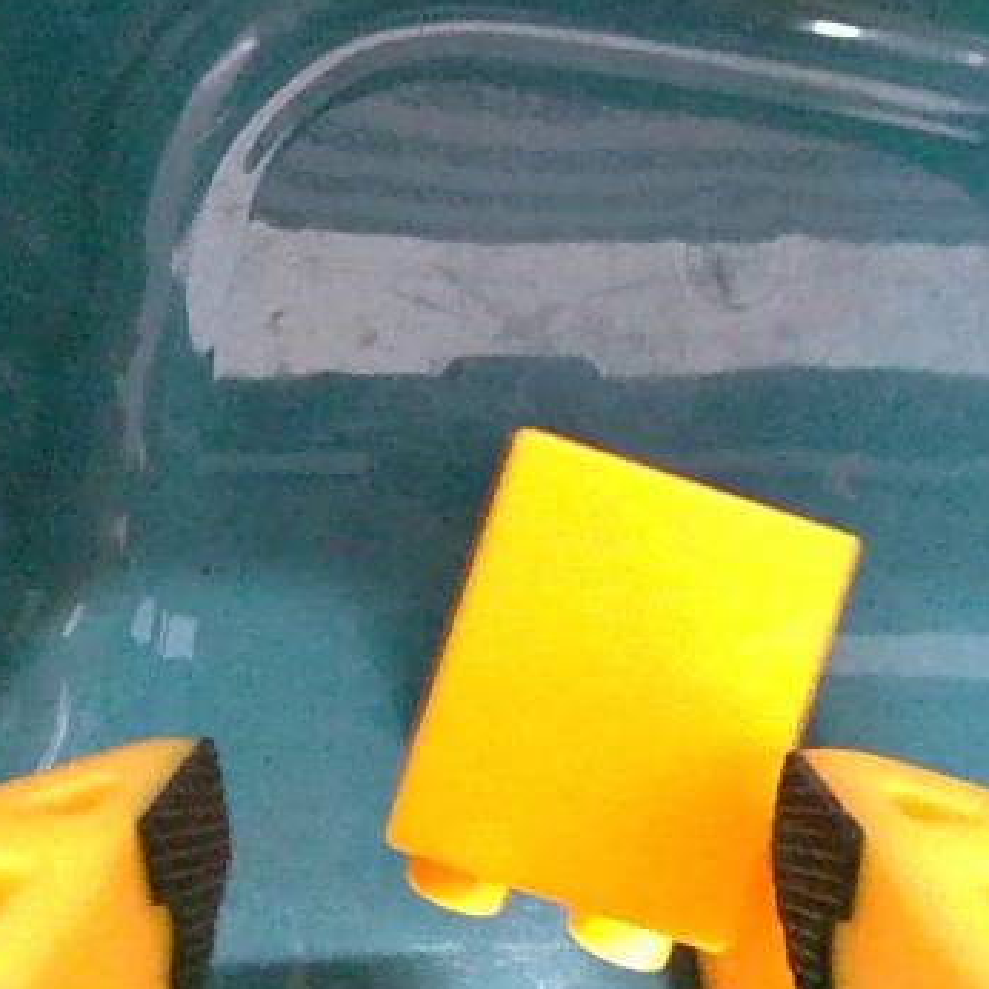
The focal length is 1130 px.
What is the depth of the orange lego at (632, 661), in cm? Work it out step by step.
Actual size ≈ 3.7 cm
Opposite edges: (555, 897), (691, 485)
Size in the image = √((691 − 555)² + (897 − 485)²) = 434 px
Depth = focal length × actual size / size in the image = 1130 × 3.7 / 434 = 9.6 cm
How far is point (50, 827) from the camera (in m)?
0.074
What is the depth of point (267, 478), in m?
0.129
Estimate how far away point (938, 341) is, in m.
0.131
